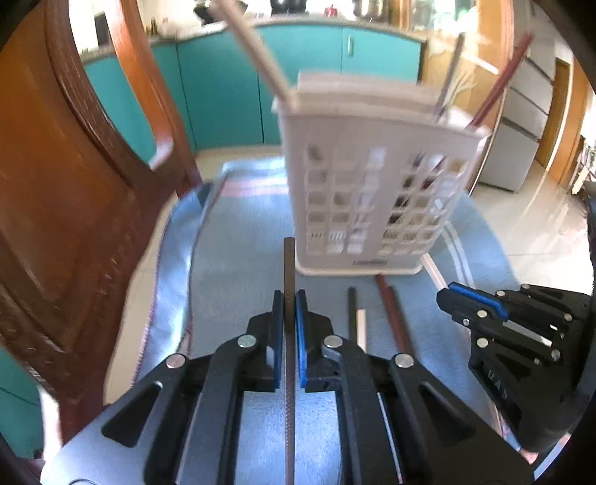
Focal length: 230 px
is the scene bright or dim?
bright, with daylight-like lighting
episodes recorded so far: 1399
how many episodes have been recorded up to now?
1399 episodes have been recorded so far.
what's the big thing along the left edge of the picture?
it's a carved brown wooden chair.
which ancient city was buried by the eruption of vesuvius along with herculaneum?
pompeii
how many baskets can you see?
there is one basket.
How far away does the white basket located at 376,179 sit from the point where this was shot, in millimetres? Format: JSON
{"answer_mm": 143}
How far is the blue cloth located at 238,243 to the white stick located at 360,328, in millimetres? Format: JSON
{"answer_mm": 154}
